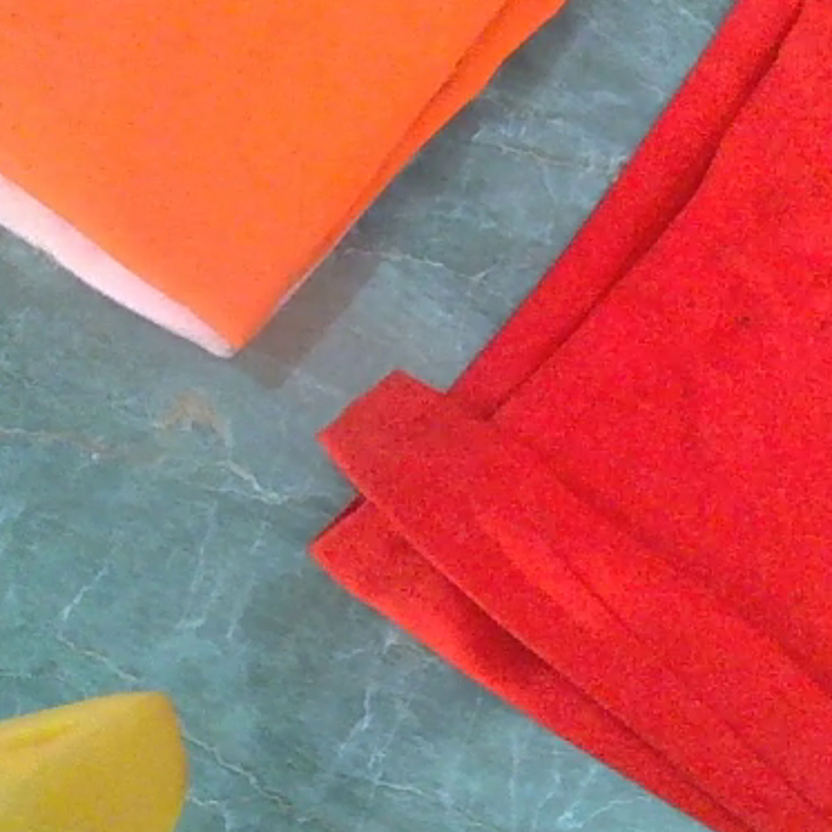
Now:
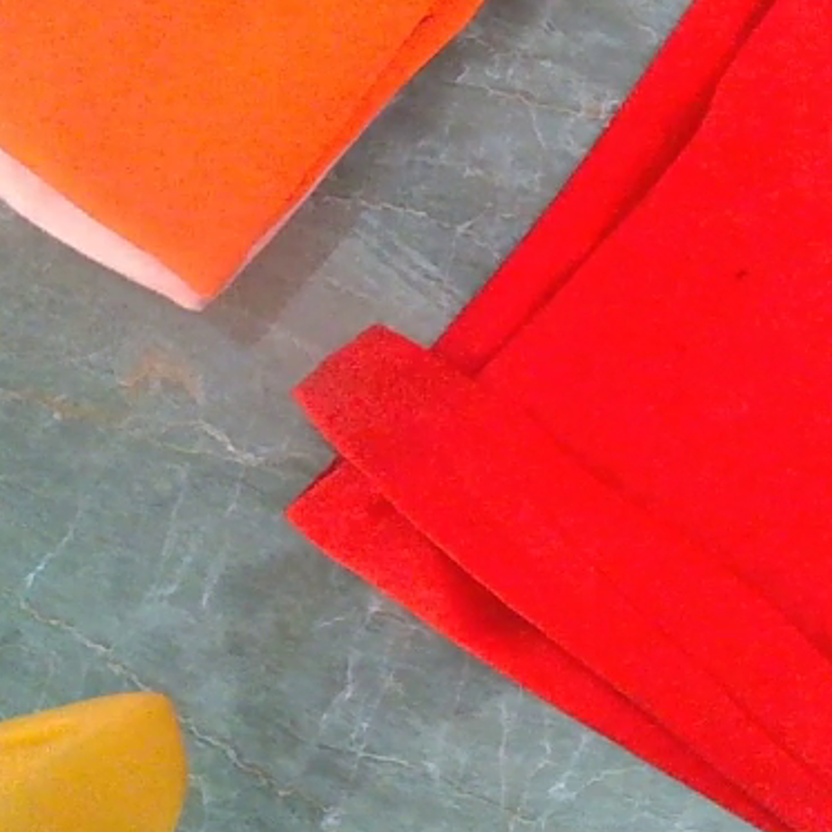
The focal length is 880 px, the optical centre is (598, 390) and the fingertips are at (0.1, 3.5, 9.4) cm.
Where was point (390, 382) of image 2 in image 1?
[408, 424]
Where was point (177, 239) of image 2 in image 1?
[208, 290]
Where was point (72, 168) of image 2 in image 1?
[112, 222]
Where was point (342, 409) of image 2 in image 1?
[362, 450]
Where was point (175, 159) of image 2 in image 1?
[209, 216]
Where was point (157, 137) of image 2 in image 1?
[193, 195]
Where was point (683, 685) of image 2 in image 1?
[686, 718]
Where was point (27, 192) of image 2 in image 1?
[71, 246]
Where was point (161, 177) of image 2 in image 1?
[196, 233]
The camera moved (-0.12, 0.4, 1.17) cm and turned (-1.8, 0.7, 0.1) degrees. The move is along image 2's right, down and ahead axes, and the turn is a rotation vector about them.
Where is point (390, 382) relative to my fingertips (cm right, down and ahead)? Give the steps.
In image 1: (408, 424)
Lens distortion: small
Without the rotation = (408, 424) rotated by (1.8, -0.7, -0.1) degrees = (397, 397)
Disparity in y = 397 - 382 = 15 px
Pixels from centre = 397 - 390 = 7 px
Depth = (focal length * move down - pixels from centre * move ahead) / disparity = (880 * 0.4 - 7 * 1.17) / 15 = (352 - 8.19) / 15 = 343.81 / 15 = 22.9 cm
Right of the camera = (x - centre x) * depth / focal length = (390 - 598) * 22.9 / 880 = -5.4 cm
Down from the camera = (y - centre y) * depth / focal length = (382 - 390) * 22.9 / 880 = -0.2 cm
From the fingertips = (right, down, depth) - fingertips = (-5.4, -0.2, 22.9) - (0.1, 3.5, 9.4) = (-5.5, -3.7, 13.5) cm
Between the fingers? no
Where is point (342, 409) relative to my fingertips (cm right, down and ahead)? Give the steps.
In image 1: (362, 450)
Lens distortion: small
Without the rotation = (362, 450) rotated by (1.8, -0.7, -0.1) degrees = (351, 423)
Disparity in y = 423 - 409 = 14 px
Pixels from centre = 423 - 390 = 33 px
Depth = (focal length * move down - pixels from centre * move ahead) / disparity = (880 * 0.4 - 33 * 1.17) / 14 = (352 - 38.61) / 14 = 313.39 / 14 = 22.4 cm
Right of the camera = (x - centre x) * depth / focal length = (342 - 598) * 22.4 / 880 = -6.5 cm
Down from the camera = (y - centre y) * depth / focal length = (409 - 390) * 22.4 / 880 = 0.5 cm
From the fingertips = (right, down, depth) - fingertips = (-6.5, 0.5, 22.4) - (0.1, 3.5, 9.4) = (-6.6, -3.0, 13.0) cm
Between the fingers? no
